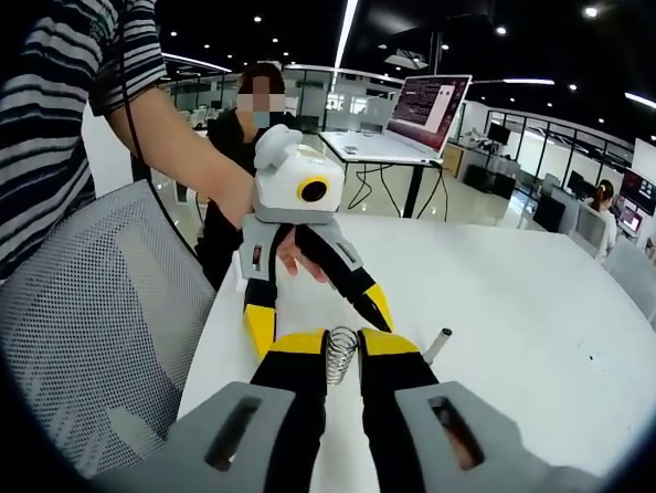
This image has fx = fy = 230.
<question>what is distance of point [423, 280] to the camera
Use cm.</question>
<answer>38.0 centimetres.</answer>
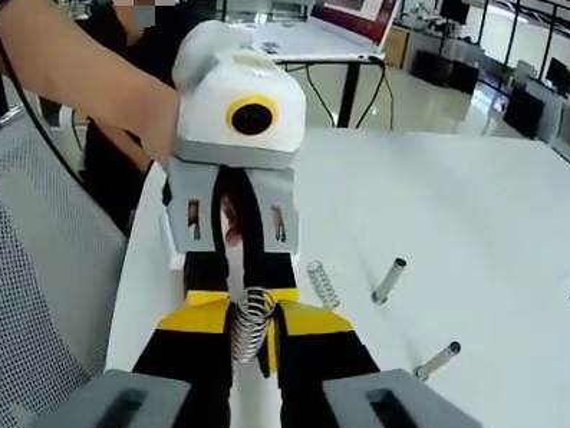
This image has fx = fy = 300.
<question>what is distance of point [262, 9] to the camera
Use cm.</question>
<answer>432.5 centimetres.</answer>
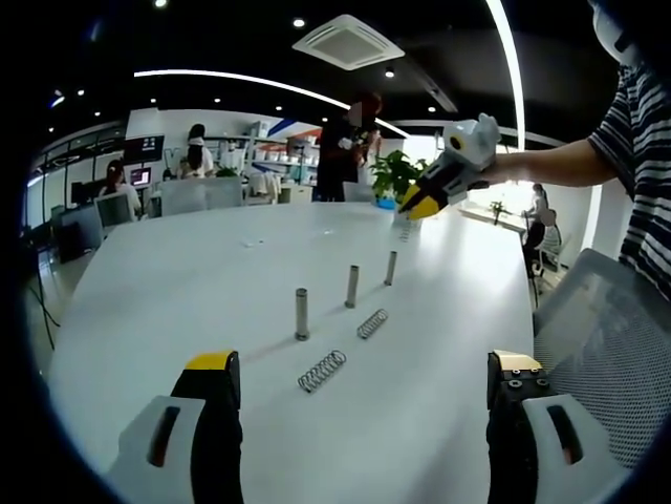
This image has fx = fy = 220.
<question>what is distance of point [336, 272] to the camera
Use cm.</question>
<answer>40.1 centimetres.</answer>
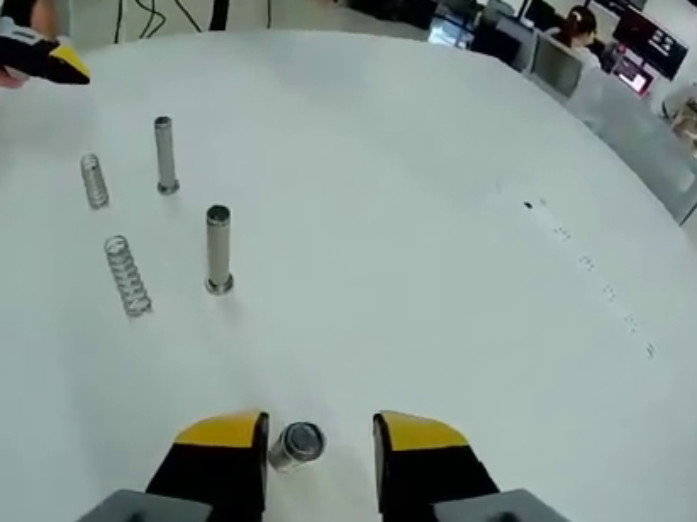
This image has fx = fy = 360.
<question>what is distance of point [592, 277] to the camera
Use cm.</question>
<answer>34.5 centimetres.</answer>
